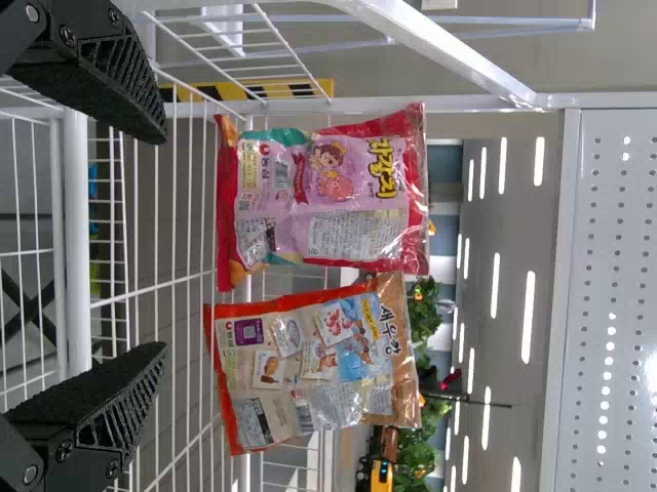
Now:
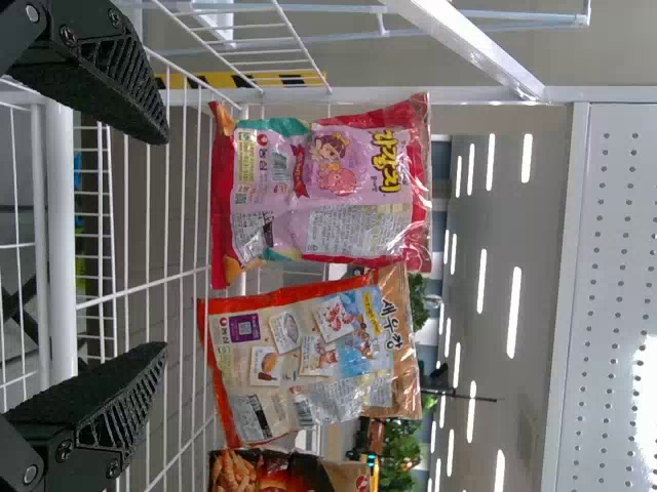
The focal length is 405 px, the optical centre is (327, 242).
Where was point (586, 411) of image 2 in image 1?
[583, 410]
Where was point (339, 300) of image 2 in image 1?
[339, 306]
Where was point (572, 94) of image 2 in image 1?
[564, 101]
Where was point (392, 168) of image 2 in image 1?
[388, 175]
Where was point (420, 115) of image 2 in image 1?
[416, 124]
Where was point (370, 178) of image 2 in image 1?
[366, 185]
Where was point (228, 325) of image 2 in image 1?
[233, 329]
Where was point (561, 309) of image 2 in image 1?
[556, 309]
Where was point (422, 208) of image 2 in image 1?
[418, 213]
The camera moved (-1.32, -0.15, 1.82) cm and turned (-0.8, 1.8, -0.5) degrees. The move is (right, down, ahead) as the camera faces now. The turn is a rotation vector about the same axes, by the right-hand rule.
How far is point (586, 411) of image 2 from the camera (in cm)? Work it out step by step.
In image 1: (583, 410)
Lens distortion: small
Corrected for the turn = (583, 410) rotated by (0.8, -1.8, 0.5) degrees = (563, 402)
Shift in x = 563 - 586 = -23 px
Pixels from centre = 563 - 327 = 236 px
Depth = (focal length * move right - pixels from centre * move ahead) / shift = (405 * (-1.32) - 236 * 1.82) / (-23) = (-534.6 - 429.52) / (-23) = -964.12 / (-23) = 41.9 cm
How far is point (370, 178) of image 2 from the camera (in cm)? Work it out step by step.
In image 1: (366, 185)
Lens distortion: small
Corrected for the turn = (366, 185) rotated by (0.8, -1.8, 0.5) degrees = (354, 180)
Shift in x = 354 - 370 = -16 px
Pixels from centre = 354 - 327 = 27 px
Depth = (focal length * move right - pixels from centre * move ahead) / shift = (405 * (-1.32) - 27 * 1.82) / (-16) = (-534.6 - 49.14) / (-16) = -583.74 / (-16) = 36.5 cm
